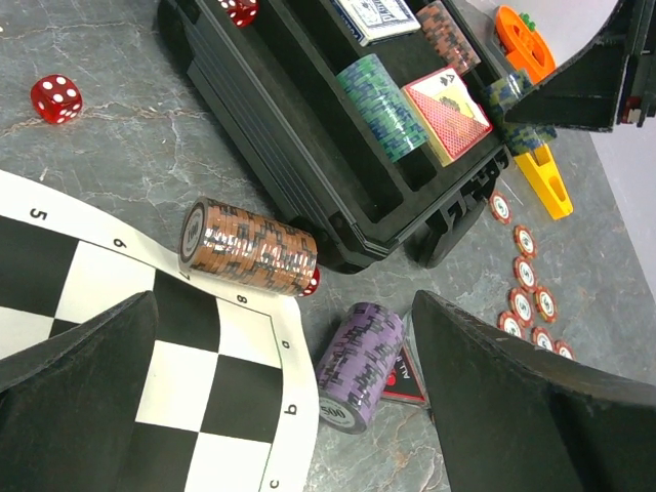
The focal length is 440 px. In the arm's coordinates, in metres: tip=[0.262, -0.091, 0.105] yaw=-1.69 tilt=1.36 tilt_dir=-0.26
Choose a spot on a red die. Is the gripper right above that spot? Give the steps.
Red die: pixel (54, 94)
Going straight down, the gripper lands at: (190, 347)
Gap right in the picture ≈ -0.081 m
Gap up in the picture ≈ 0.112 m
Picture right, in the arm's axes = (cos(yaw), sin(yaw)) = (cos(-1.69), sin(-1.69)) = (-0.119, -0.993)
Picture up, in the arm's axes = (-sin(yaw), cos(yaw)) = (0.993, -0.119)
Move = gap right × picture right + gap up × picture up = -0.081 × (-0.119, -0.993) + 0.112 × (0.993, -0.119) = (0.121, 0.067) m
Goal = tip + move = (0.262, -0.091) + (0.121, 0.067) = (0.383, -0.024) m
Length of the move = √(0.121² + 0.067²) = 0.138 m
Lined up (within 0.02 m)? 0.138 ≥ 0.02, so no
